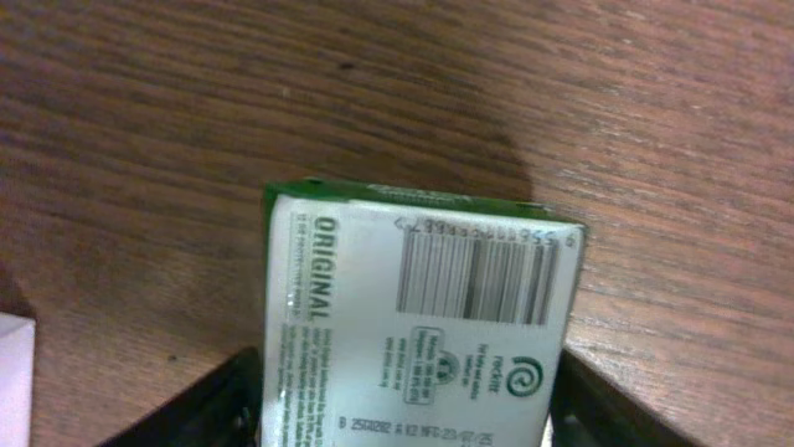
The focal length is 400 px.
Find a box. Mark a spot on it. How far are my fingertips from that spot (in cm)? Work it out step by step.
Where the fingertips would meet: at (392, 370), depth ≈ 9.5 cm
Box: at (423, 277), depth ≈ 6.5 cm
Ahead = object depth − fingertip depth = 6.5 − 9.5 = -3.0 cm
Right of the fingertips ≈ 0.5 cm
Down from the fingertips ≈ -2.6 cm
Total distance = √(ahead² + right² + down²) = √((-3.0)² + 0.5² + (-2.6)²) = 4.0 cm
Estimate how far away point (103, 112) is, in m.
0.091
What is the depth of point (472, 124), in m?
0.090
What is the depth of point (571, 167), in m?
0.091
